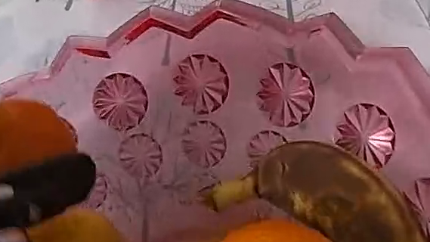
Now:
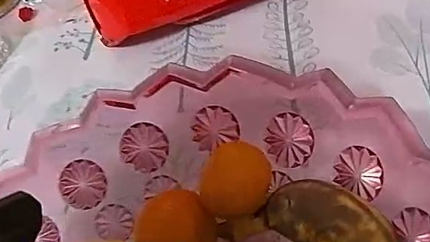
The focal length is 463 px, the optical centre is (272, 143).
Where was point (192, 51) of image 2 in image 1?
[181, 0]
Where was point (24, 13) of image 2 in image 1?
out of view
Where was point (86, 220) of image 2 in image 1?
hidden
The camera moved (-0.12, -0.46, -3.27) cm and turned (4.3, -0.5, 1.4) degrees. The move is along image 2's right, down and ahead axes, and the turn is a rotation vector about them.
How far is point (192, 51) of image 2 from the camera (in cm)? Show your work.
Same point in image 1: (181, 0)
Lens distortion: too large to triangulate
Estimated depth ~ 36.2 cm
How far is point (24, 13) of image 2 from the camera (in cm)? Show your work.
Same point in image 1: out of view, so can't triangulate
Estimated depth ~ 44.7 cm
